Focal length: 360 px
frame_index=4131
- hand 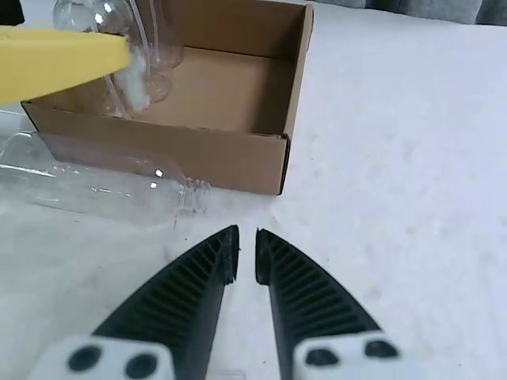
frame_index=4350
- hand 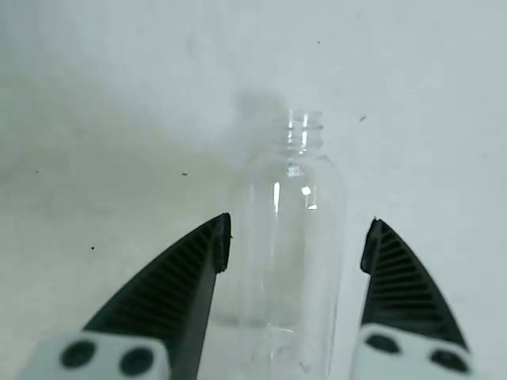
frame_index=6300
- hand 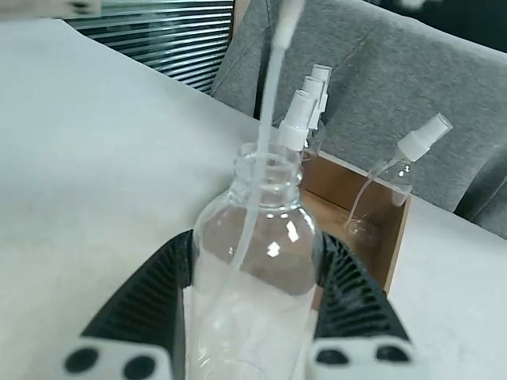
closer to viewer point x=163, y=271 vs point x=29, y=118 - Point x=163, y=271.
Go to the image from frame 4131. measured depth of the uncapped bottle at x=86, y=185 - 228mm.
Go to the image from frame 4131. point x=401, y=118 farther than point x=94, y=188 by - 53mm.
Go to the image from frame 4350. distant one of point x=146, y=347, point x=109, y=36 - Point x=109, y=36.
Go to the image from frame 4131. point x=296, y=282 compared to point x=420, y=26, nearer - Point x=296, y=282.
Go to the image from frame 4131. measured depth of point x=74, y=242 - 205mm.
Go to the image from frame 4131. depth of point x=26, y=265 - 195mm.
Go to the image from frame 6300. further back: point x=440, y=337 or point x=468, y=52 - Point x=468, y=52.
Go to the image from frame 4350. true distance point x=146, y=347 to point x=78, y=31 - 118mm.
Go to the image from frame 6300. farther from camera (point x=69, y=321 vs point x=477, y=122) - Point x=477, y=122.
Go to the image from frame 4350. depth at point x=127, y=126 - 144mm.
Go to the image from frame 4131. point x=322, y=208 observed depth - 227mm.
